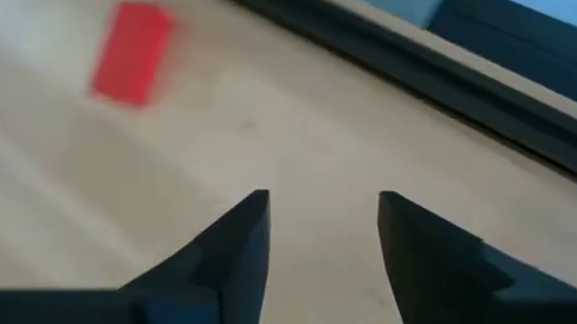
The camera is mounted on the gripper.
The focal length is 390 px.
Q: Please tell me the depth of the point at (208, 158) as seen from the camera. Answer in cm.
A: 22.3 cm
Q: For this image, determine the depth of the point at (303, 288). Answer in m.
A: 0.204 m
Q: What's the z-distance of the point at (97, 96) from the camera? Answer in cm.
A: 24.2 cm
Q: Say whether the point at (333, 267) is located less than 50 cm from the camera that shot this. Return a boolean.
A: true
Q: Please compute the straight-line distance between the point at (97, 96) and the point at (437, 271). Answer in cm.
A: 23.3 cm
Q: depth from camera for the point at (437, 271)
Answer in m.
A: 0.073 m
